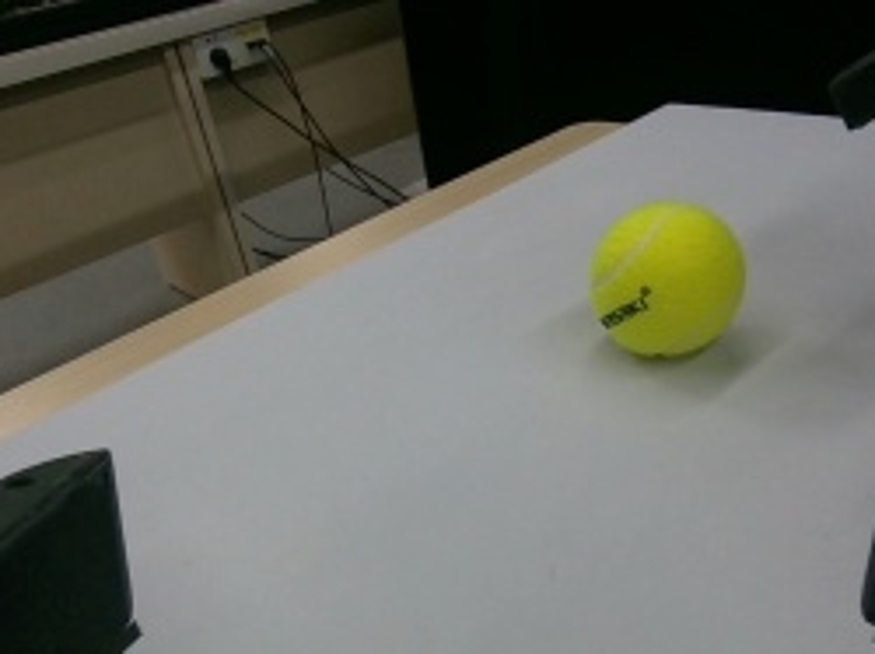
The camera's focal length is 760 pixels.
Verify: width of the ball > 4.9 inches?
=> No.
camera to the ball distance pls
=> Approximately 12.6 inches.
